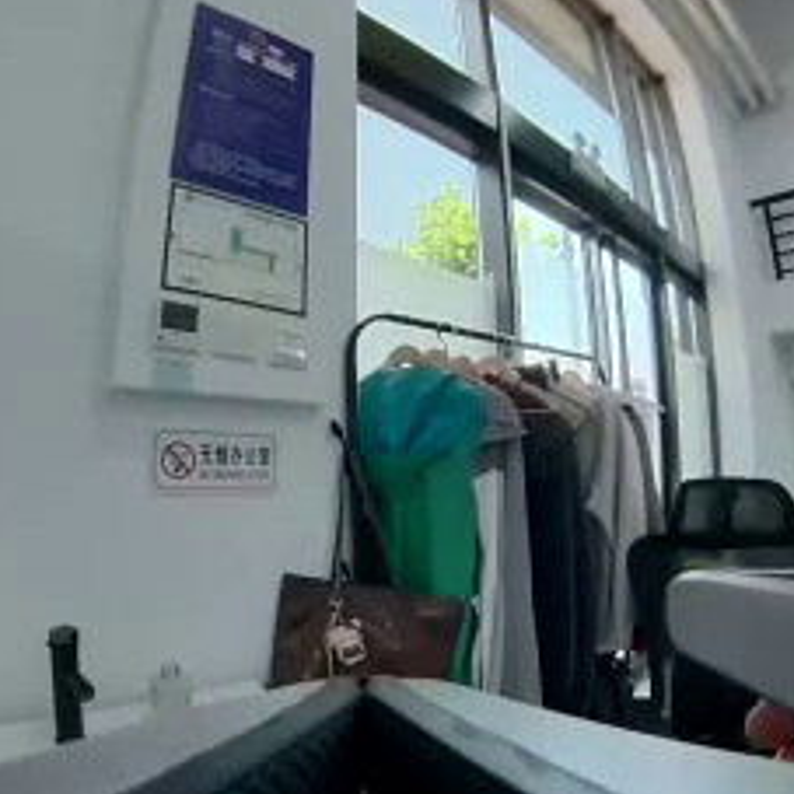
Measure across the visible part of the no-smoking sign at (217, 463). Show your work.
True span ≈ 22.8 cm
Edges: (155, 463), (274, 463)
Span in the image = 274 − 155 = 119 px
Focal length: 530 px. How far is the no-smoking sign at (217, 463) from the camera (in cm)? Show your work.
Distance from the camera = focal length × true span / span in the image = 530 × 22.8 / 119 = 101.5 cm
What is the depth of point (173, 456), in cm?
91.5
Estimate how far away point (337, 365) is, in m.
1.105
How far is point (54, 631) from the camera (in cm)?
67.8
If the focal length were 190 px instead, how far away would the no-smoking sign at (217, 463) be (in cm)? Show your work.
Distance from the camera = focal length × true span / span in the image = 190 × 22.8 / 119 = 36.4 cm
